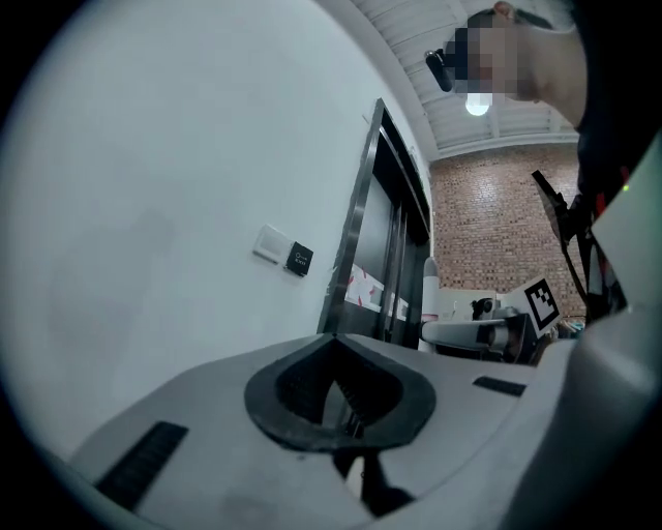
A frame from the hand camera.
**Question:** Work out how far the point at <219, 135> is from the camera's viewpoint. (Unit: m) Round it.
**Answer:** 0.30 m.

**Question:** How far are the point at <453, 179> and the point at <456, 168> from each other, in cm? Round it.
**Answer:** 46 cm.

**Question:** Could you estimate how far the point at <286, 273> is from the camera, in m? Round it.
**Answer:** 0.47 m.

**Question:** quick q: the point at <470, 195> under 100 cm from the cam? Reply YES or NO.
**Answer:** NO.

